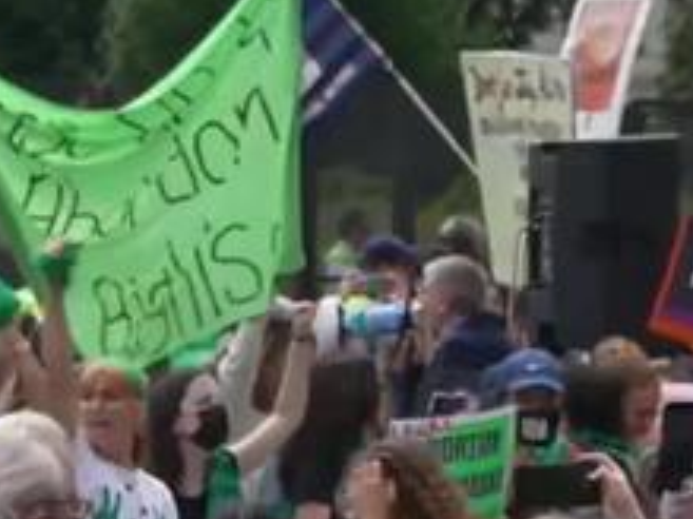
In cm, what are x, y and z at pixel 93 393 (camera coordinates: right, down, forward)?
(-52, 28, 969)

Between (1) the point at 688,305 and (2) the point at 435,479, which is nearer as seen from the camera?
(2) the point at 435,479

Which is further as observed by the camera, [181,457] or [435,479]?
[181,457]

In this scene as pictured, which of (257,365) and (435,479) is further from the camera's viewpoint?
(257,365)

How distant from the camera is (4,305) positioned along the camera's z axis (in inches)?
503

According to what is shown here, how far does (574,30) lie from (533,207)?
7.45m

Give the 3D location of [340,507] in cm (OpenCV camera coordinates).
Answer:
(-1, 57, 1094)

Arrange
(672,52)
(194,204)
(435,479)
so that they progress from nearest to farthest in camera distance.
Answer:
(435,479) → (194,204) → (672,52)

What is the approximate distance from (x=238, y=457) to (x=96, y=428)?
1.37 meters

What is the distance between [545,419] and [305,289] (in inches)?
388

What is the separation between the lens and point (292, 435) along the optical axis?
37.0 feet

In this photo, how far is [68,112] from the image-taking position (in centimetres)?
1290

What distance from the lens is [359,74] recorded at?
18600 millimetres

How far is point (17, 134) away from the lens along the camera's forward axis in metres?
12.8

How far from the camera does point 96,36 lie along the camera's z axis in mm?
43256

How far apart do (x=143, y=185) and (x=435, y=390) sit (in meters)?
1.04

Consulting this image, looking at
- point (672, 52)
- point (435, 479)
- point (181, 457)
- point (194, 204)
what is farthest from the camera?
point (672, 52)

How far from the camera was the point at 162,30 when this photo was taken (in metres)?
38.1

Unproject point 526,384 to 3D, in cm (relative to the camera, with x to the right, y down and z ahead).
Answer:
(42, 29, 1103)

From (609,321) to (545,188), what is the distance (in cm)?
54

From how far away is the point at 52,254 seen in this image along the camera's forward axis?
1189cm

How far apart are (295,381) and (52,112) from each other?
5.73 feet

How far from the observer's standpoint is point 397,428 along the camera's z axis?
9.97 meters
